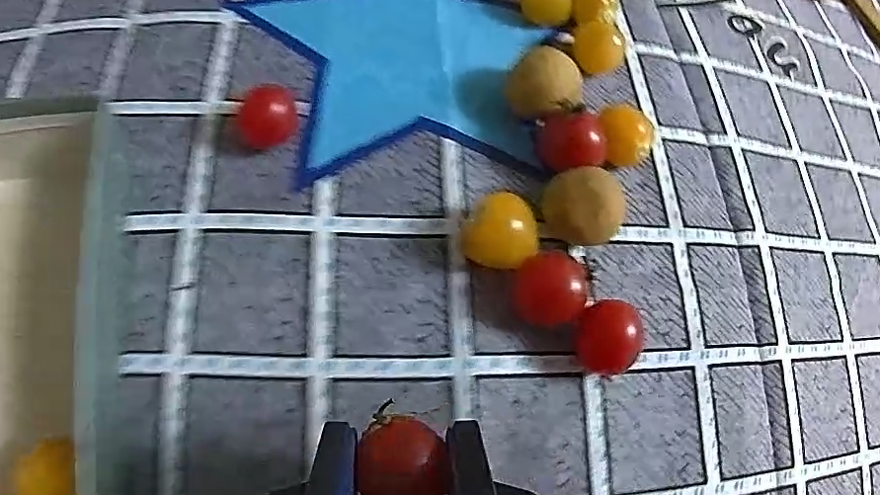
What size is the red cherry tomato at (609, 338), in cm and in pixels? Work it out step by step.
Physical size: about 2.1 cm
Endpoints: (609, 299), (609, 374)
Apparent size = 374 - 299 = 75 px
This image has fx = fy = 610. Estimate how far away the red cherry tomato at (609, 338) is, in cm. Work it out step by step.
Depth = focal length * physical size / apparent size = 610 * 2.1 / 75 = 17.1 cm
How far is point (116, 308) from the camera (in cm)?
15.1
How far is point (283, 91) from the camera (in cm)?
18.0
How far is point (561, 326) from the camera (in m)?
0.178
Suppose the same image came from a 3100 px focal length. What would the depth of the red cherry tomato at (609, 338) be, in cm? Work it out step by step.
Depth = focal length * physical size / apparent size = 3100 * 2.1 / 75 = 86.8 cm
